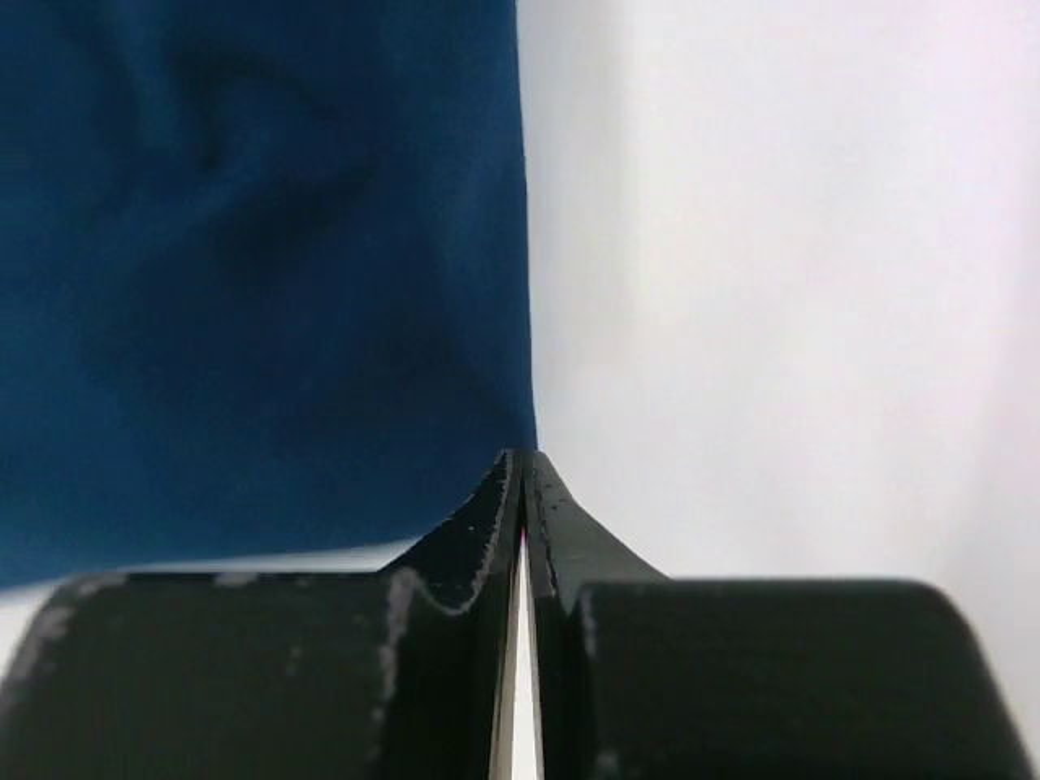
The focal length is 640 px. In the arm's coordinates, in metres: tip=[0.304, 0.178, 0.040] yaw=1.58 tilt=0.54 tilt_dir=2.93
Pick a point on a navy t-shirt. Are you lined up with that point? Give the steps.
Navy t-shirt: at (260, 277)
Going straight down, the gripper lands at: (512, 425)
Offset right in the image ≈ -0.051 m
Offset up in the image ≈ 0.045 m
Image right, in the arm's axes = (cos(yaw), sin(yaw)) = (cos(1.58), sin(1.58)) = (-0.009, 1.000)
Image up, in the arm's axes = (-sin(yaw), cos(yaw)) = (-1.000, -0.009)
Move = offset right × image right + offset up × image up = -0.051 × (-0.009, 1.000) + 0.045 × (-1.000, -0.009) = (-0.045, -0.051) m
New position = tip + move = (0.304, 0.178) + (-0.045, -0.051) = (0.259, 0.127) m
Length of the move = √((-0.045)² + (-0.051)²) = 0.068 m
Lined up (within 0.02 m)? 0.068 ≥ 0.02, so no
